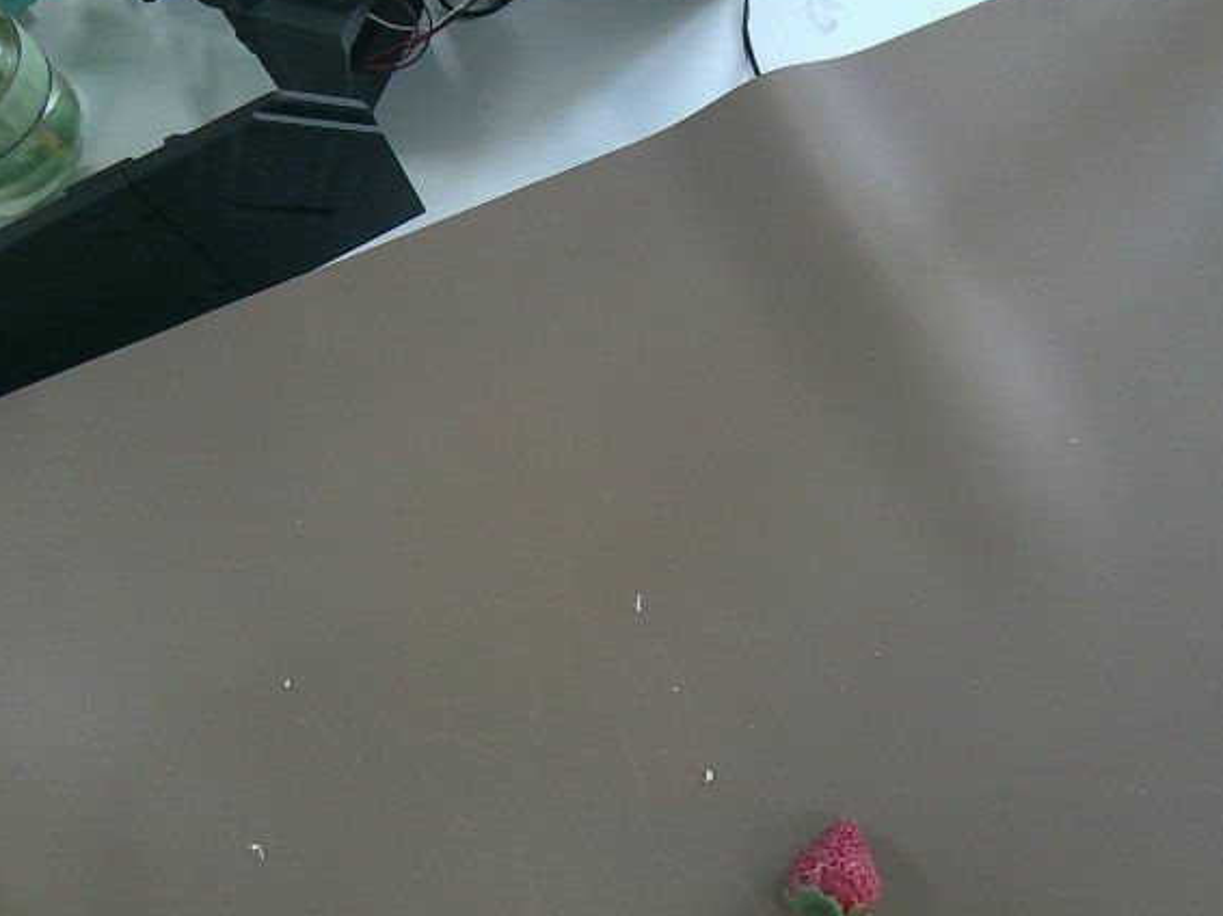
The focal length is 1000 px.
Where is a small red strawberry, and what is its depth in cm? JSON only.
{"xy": [835, 882], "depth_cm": 34.2}
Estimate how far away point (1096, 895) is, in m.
0.36
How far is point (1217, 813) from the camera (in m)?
0.37
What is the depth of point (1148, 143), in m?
0.45
